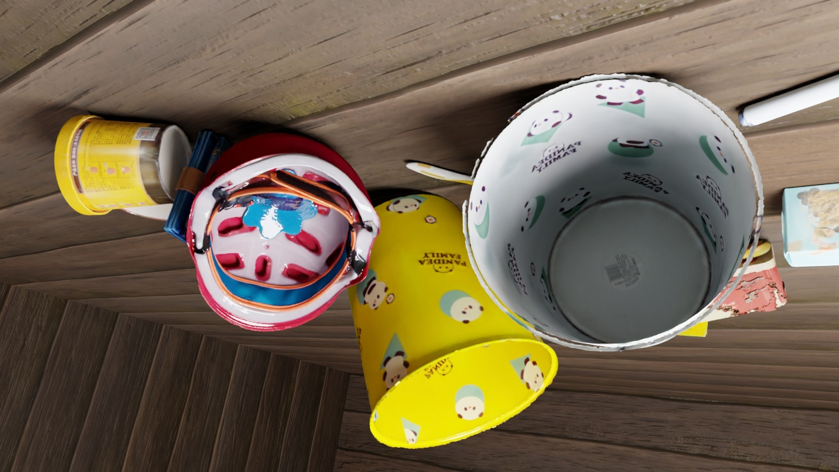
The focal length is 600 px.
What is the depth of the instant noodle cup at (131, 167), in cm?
71.4
